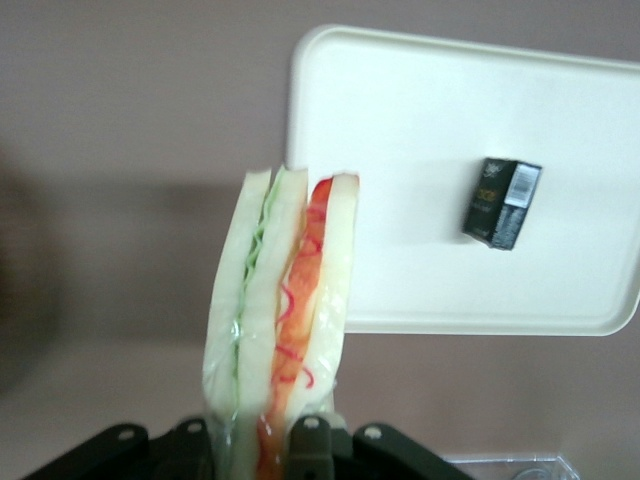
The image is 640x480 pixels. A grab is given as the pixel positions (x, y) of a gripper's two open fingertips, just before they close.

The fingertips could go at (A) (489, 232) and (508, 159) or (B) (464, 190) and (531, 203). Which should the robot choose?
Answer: B

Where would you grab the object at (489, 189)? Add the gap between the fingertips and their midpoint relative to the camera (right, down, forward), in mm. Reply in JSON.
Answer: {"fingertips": [[449, 242], [528, 219]], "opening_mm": 75, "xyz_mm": [148, -13, 343]}

